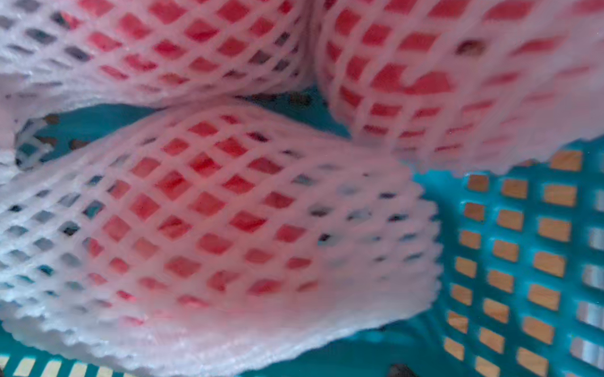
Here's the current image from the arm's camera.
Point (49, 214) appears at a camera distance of 9.4 centimetres.
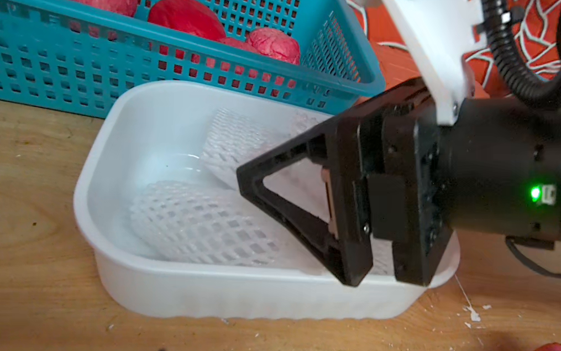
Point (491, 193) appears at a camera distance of 12.5 centimetres.
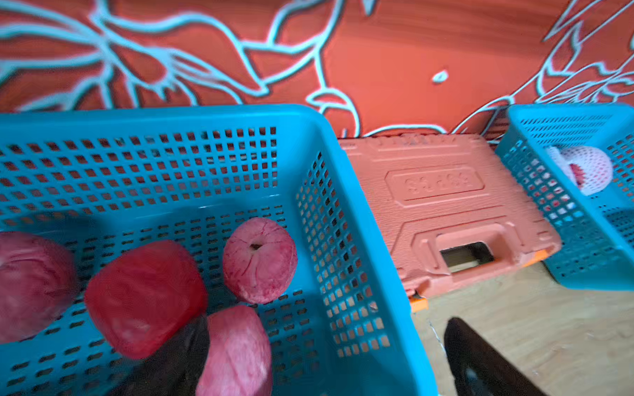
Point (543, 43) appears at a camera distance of 26.8 centimetres.
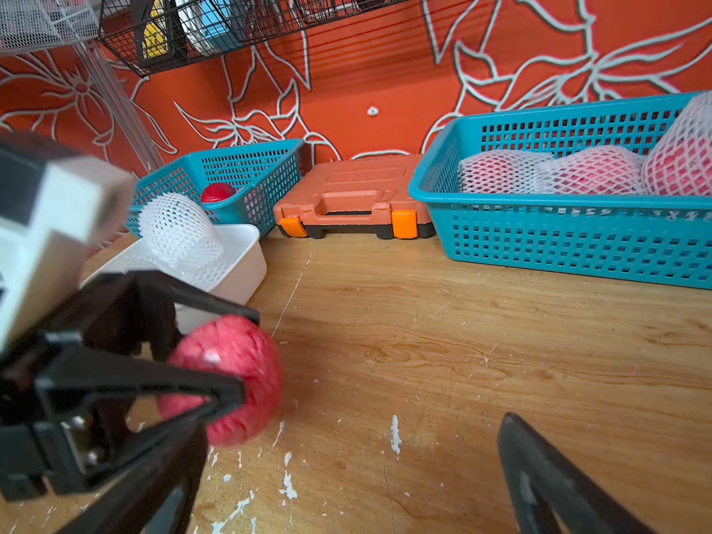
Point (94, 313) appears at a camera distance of 15.5 centimetres.
